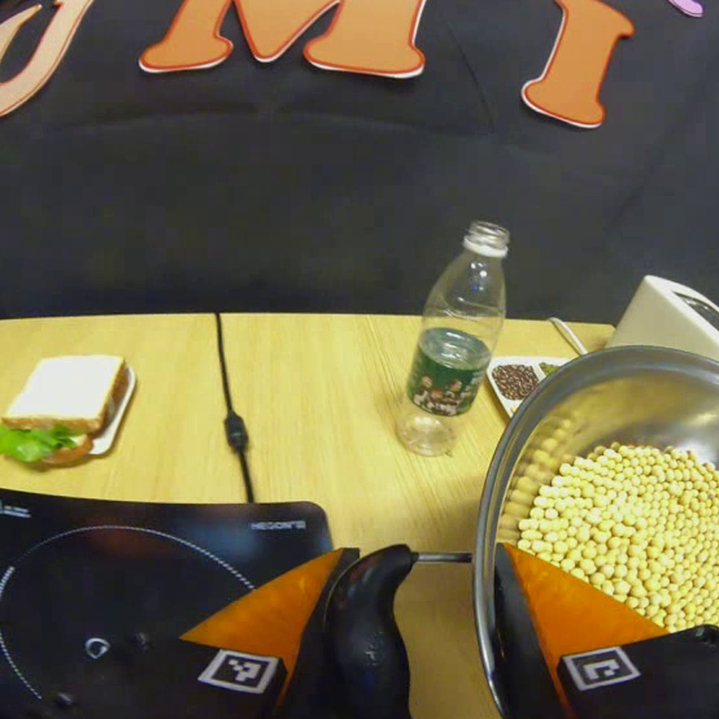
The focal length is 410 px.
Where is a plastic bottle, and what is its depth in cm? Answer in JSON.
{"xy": [463, 314], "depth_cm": 28.1}
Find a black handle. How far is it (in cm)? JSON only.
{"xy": [366, 643], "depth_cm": 8.2}
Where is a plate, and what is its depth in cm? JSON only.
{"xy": [107, 435], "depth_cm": 28.2}
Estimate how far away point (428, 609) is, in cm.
24.1
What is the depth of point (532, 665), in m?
0.063
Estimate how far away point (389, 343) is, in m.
0.509
